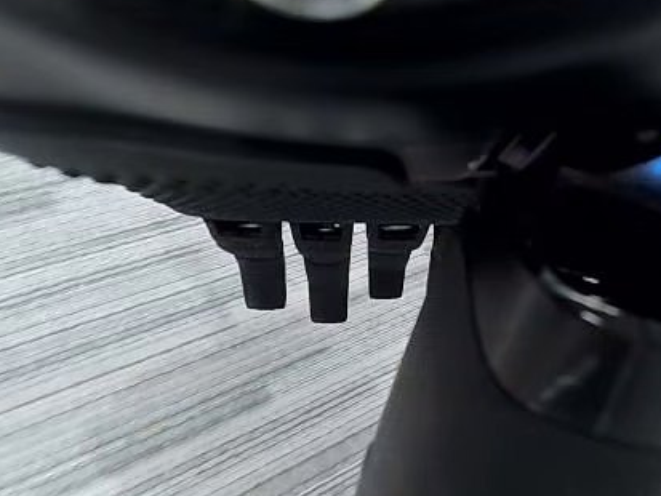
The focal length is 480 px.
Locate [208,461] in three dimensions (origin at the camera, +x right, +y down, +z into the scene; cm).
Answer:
(-12.3, 22.0, 51.1)

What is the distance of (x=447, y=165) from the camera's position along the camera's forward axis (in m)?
0.061

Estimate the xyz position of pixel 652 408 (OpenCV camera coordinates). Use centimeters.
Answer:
(3.6, 1.8, 4.9)

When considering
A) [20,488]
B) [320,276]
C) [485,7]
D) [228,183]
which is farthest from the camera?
[20,488]

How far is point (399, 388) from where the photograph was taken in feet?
0.240

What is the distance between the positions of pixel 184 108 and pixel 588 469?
2.47 inches

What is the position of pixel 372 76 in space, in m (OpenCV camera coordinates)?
(0.005, -0.018, 0.053)

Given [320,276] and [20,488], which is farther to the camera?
[20,488]

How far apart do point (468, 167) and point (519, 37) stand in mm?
17

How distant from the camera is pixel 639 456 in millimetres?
51

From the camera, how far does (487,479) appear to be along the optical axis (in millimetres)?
59

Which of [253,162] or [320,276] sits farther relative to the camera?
[320,276]

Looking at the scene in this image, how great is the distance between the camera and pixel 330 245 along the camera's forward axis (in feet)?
0.406

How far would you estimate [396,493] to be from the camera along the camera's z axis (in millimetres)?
72

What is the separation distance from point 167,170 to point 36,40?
0.065 ft

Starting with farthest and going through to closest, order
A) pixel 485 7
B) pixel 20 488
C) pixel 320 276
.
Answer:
pixel 20 488
pixel 320 276
pixel 485 7

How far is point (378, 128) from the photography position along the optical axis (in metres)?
0.059

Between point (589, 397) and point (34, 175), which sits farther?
point (34, 175)

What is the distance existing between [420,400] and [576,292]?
0.028m

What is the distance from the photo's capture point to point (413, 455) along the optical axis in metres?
0.068

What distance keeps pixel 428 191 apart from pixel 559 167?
0.058 feet

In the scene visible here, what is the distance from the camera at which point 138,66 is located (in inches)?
2.14

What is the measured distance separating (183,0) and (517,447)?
0.195 feet
